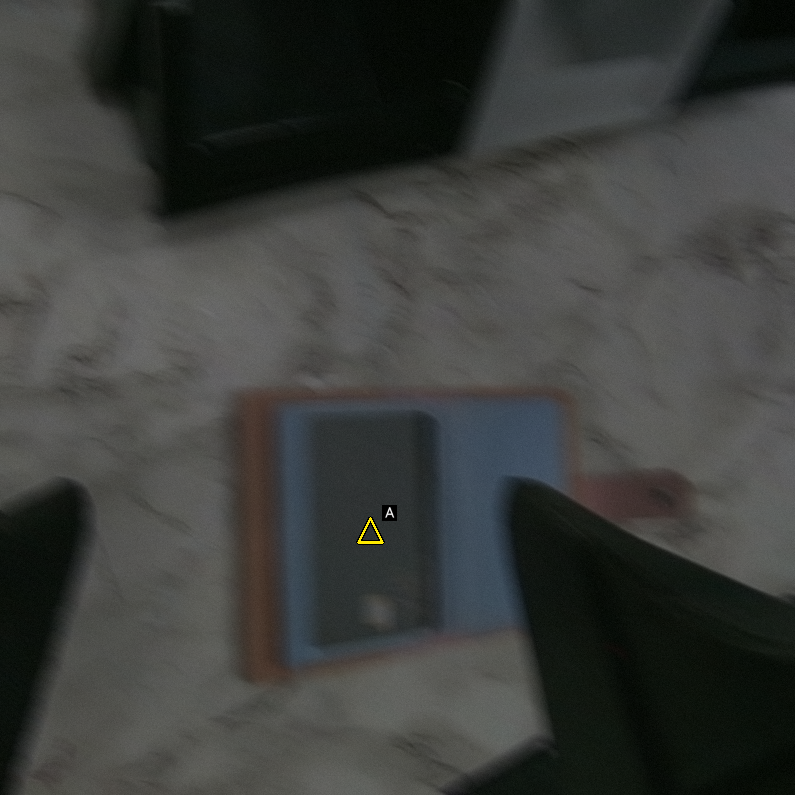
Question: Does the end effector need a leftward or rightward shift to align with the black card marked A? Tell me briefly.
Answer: Looks like right.

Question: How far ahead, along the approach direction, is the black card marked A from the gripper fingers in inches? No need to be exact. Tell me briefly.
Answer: About 2 in.

